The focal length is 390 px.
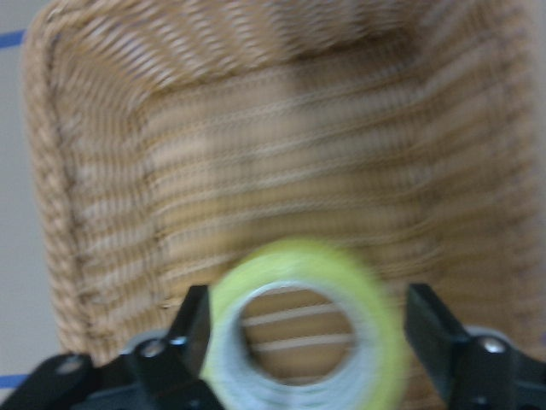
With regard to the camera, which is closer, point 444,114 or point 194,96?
point 444,114

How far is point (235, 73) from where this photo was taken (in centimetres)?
26.1

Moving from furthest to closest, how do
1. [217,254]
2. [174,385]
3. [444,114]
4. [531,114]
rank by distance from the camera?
[217,254], [444,114], [531,114], [174,385]

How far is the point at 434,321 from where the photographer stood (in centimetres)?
11.9

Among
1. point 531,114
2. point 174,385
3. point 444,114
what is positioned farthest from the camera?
point 444,114

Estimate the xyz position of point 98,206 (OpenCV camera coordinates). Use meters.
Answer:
(-0.108, 0.001, 0.238)

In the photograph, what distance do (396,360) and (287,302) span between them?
7.5 cm

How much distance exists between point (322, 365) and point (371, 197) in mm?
114

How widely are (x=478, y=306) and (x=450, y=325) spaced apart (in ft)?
0.435

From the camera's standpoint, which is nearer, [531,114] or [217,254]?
[531,114]

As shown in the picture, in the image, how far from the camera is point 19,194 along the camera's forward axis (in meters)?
0.288

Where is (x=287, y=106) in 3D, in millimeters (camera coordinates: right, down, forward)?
(7, -64, 259)

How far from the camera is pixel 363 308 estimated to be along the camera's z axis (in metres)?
0.223

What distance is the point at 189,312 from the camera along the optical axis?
0.405 feet

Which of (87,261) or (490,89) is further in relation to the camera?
(87,261)

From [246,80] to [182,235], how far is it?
0.368ft

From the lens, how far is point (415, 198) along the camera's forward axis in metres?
0.254

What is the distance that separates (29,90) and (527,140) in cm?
26.1

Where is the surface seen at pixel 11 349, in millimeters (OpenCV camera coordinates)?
(-195, 107, 288)

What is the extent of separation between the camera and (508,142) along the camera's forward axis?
0.658ft

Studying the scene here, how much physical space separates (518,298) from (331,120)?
14.6 centimetres

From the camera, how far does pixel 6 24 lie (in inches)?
11.42

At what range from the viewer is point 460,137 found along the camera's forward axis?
0.228 meters
